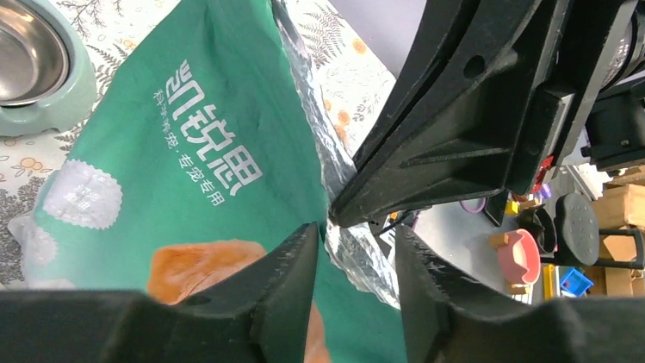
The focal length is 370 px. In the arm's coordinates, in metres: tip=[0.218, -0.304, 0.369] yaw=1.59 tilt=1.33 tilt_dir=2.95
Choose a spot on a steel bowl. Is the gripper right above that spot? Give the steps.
Steel bowl: at (29, 50)
Going straight down, the gripper lands at: (347, 233)
Error right in the picture ≈ -0.160 m
Error up in the picture ≈ 0.223 m
Picture right, in the arm's axes = (cos(yaw), sin(yaw)) = (cos(1.59), sin(1.59)) = (-0.019, 1.000)
Picture up, in the arm's axes = (-sin(yaw), cos(yaw)) = (-1.000, -0.019)
Move = error right × picture right + error up × picture up = -0.160 × (-0.019, 1.000) + 0.223 × (-1.000, -0.019) = (-0.220, -0.164) m
Goal = tip + move = (0.218, -0.304) + (-0.220, -0.164) = (-0.002, -0.468) m
Length of the move = √((-0.220)² + (-0.164)²) = 0.274 m
Lined up (within 0.02 m)? 0.274 ≥ 0.02, so no
